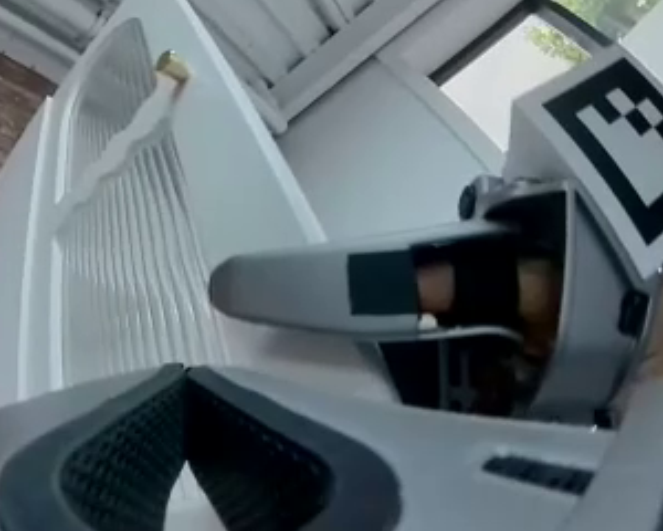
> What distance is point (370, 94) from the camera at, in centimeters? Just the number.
171.0
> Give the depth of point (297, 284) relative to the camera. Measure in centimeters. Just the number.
11.3
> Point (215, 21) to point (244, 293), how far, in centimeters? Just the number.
171.0
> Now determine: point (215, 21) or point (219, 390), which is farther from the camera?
point (215, 21)
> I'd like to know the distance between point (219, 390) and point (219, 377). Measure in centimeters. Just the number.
0.6
